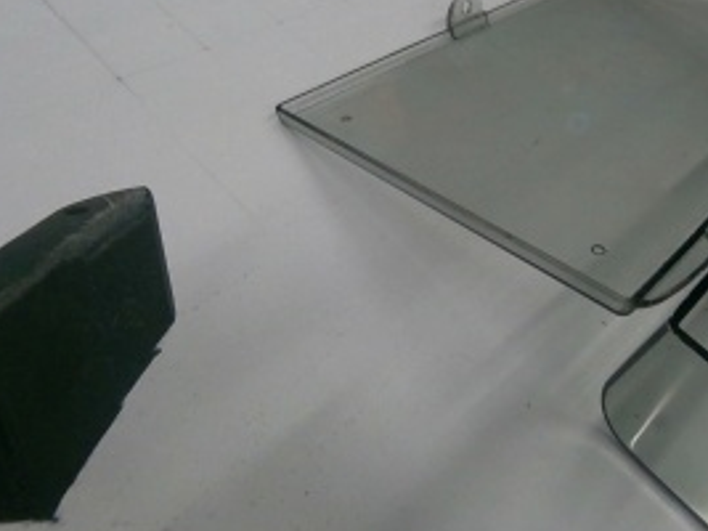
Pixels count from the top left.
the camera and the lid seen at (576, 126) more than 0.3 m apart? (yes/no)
No.

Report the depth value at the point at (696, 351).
About 14 cm.

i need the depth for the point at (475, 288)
About 16 cm.

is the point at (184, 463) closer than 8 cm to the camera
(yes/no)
No.

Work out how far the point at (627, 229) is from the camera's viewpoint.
About 17 cm.

